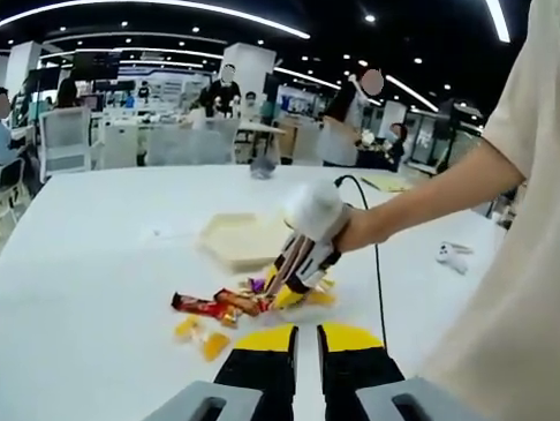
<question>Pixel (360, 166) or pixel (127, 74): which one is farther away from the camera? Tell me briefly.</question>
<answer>Farther: pixel (127, 74)</answer>
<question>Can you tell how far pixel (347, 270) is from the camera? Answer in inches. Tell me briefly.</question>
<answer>22.0 in from the camera.</answer>
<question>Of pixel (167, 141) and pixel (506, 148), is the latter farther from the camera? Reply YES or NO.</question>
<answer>NO.</answer>
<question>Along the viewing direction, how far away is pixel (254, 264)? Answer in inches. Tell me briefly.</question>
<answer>Looks like 19.9 in.</answer>
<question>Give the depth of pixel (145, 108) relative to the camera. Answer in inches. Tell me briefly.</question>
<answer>192.6 in from the camera.</answer>
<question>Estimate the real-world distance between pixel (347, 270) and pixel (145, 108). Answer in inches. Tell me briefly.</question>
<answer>Estimated: 240.2 in.</answer>
